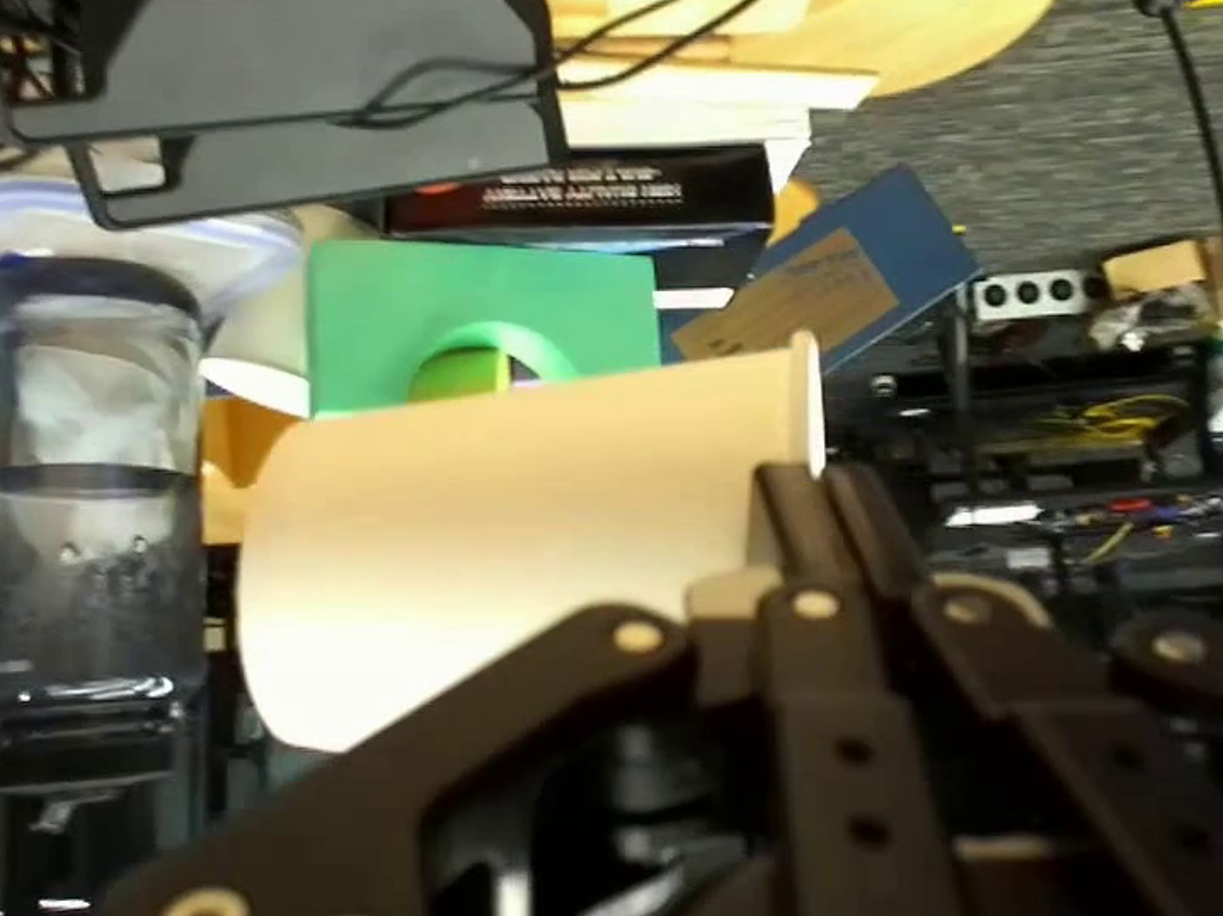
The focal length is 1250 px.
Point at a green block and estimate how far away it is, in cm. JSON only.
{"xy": [413, 300], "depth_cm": 53.8}
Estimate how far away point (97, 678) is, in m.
0.489
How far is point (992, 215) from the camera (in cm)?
319.3
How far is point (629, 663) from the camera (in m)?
0.114
